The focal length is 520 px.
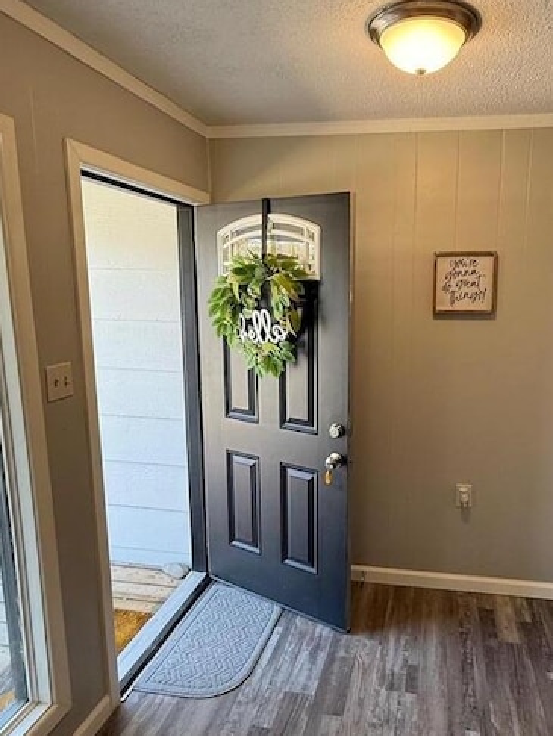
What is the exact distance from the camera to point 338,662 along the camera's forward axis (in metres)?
2.19

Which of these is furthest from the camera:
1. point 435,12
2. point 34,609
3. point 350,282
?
point 350,282

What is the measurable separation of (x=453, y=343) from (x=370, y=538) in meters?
1.16

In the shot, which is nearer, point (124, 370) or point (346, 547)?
point (346, 547)

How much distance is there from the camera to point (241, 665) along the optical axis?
223 cm

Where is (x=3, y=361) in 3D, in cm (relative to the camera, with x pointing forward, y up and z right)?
(160, 2, -75)

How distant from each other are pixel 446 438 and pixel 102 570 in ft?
5.44

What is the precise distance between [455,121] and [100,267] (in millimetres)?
2006

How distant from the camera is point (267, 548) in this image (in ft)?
8.52

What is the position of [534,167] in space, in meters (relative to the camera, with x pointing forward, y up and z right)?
(2.27, 0.93, 1.21)

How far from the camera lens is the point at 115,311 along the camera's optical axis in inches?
120

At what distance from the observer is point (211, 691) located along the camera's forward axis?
6.91 feet

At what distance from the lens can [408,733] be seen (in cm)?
180

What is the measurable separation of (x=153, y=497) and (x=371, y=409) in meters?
1.41

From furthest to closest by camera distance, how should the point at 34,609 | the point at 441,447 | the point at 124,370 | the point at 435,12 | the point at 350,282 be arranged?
the point at 124,370 → the point at 441,447 → the point at 350,282 → the point at 34,609 → the point at 435,12

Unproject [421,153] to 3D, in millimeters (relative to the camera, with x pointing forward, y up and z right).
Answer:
(2413, 1026, 712)

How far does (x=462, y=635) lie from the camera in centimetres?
230

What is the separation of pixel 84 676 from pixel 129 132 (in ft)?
6.47

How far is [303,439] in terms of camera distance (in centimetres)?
236

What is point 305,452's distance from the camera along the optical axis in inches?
93.2

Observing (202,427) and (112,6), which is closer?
(112,6)

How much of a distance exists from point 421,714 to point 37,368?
5.96ft

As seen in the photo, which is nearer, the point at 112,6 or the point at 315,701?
the point at 112,6
